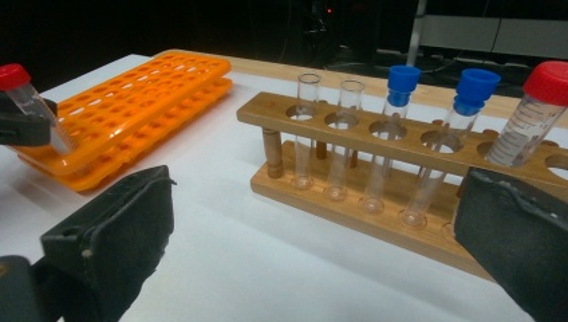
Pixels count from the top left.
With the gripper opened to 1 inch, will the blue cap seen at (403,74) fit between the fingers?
Yes
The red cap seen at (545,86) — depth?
4.8 inches
